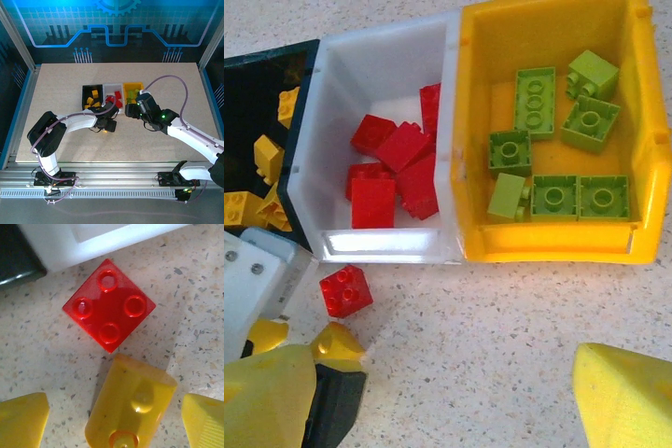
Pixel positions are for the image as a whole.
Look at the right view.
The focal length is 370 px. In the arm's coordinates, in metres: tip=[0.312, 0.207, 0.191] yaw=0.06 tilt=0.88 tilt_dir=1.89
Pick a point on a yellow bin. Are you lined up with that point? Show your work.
Yellow bin: at (558, 245)
Going straight down, the gripper lands at: (517, 369)
Offset right in the picture: about 0.036 m
Offset up in the picture: about 0.073 m
Picture right, in the arm's axes = (cos(yaw), sin(yaw)) = (cos(0.06), sin(0.06)) = (0.998, 0.060)
Picture up, in the arm's axes = (-sin(yaw), cos(yaw)) = (-0.060, 0.998)
Move = offset right * picture right + offset up * picture up = 0.036 * (0.998, 0.060) + 0.073 * (-0.060, 0.998) = (0.032, 0.075) m
New position = tip + move = (0.312, 0.207) + (0.032, 0.075) = (0.344, 0.282) m
Length of the move = sqrt(0.032^2 + 0.075^2) = 0.082 m
Lined up (within 0.02 m)? 0.082 >= 0.02, so no
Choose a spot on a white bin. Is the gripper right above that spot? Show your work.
White bin: at (390, 245)
Going straight down, the gripper lands at: (517, 369)
Offset right in the picture: about -0.079 m
Offset up in the picture: about 0.085 m
Picture right, in the arm's axes = (cos(yaw), sin(yaw)) = (cos(0.06), sin(0.06)) = (0.998, 0.060)
Picture up, in the arm's axes = (-sin(yaw), cos(yaw)) = (-0.060, 0.998)
Move = offset right * picture right + offset up * picture up = -0.079 * (0.998, 0.060) + 0.085 * (-0.060, 0.998) = (-0.084, 0.080) m
New position = tip + move = (0.312, 0.207) + (-0.084, 0.080) = (0.228, 0.287) m
Length of the move = sqrt((-0.084)^2 + 0.080^2) = 0.116 m
Lined up (within 0.02 m)? 0.116 >= 0.02, so no
